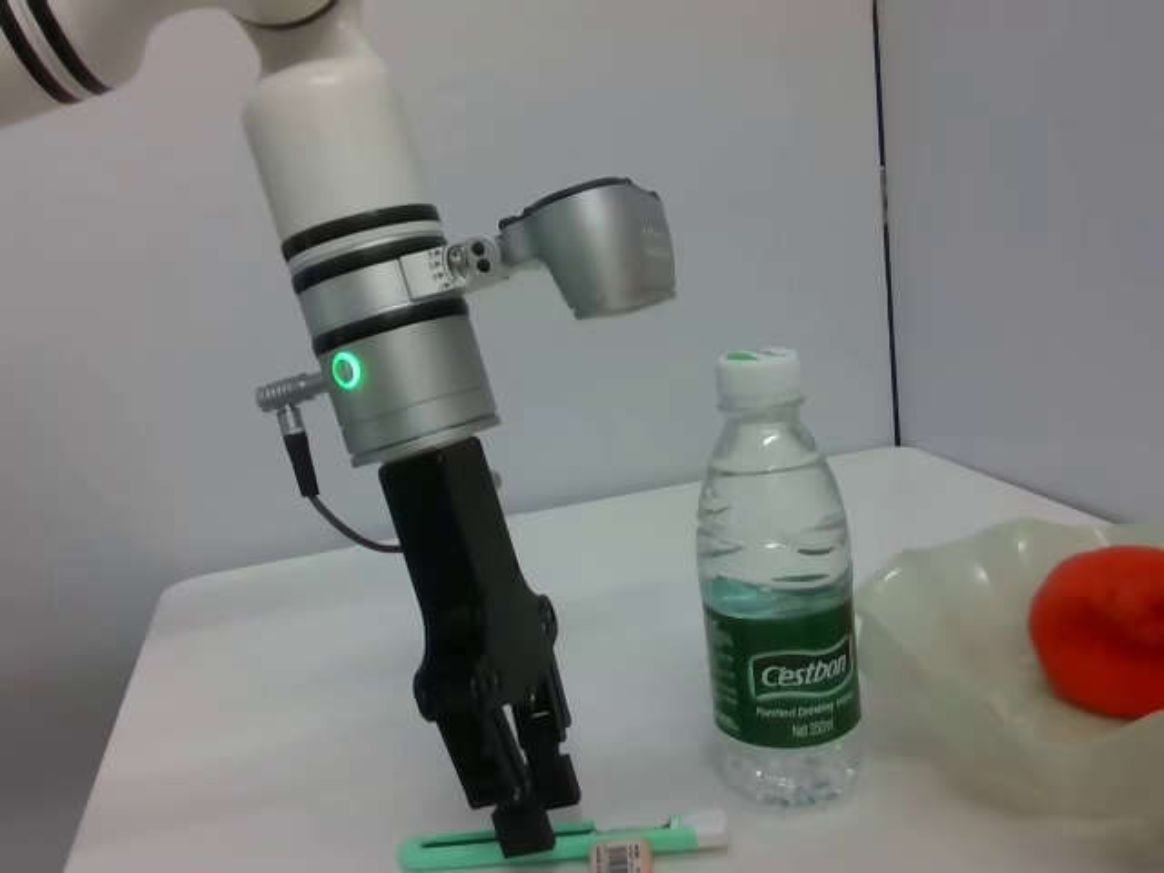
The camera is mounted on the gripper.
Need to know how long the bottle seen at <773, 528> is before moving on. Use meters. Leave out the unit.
0.181

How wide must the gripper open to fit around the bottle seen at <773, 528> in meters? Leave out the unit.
0.058

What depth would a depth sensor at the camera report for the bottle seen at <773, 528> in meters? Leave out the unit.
0.415

